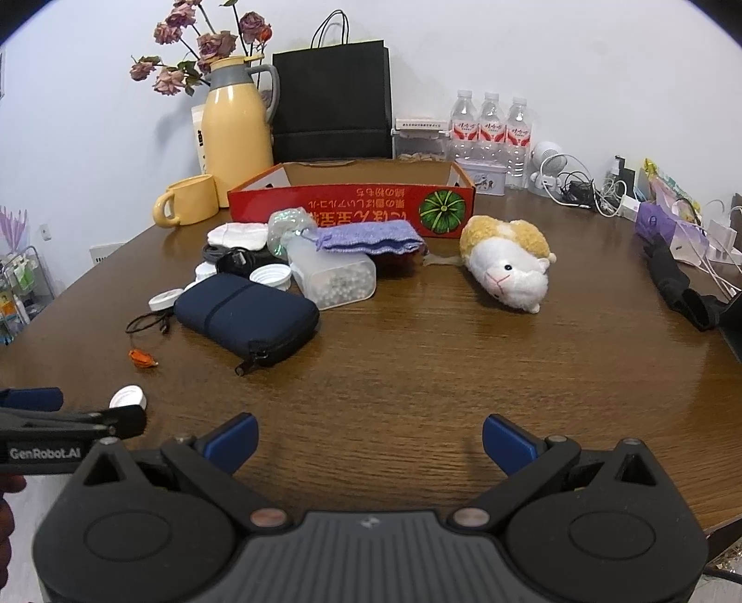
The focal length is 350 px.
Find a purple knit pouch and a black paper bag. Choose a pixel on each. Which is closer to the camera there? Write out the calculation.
Purple knit pouch: pixel (371, 238), depth ~ 29.9 cm
Black paper bag: pixel (332, 99), depth ~ 59.2 cm
Compare the depths: 29.9 < 59.2
Closer to the camera: purple knit pouch
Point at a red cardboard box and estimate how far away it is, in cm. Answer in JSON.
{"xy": [352, 204], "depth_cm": 41.0}
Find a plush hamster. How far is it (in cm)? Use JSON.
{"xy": [508, 266], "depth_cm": 26.8}
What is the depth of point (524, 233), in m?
0.313
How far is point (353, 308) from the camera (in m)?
0.299
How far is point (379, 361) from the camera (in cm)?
24.5
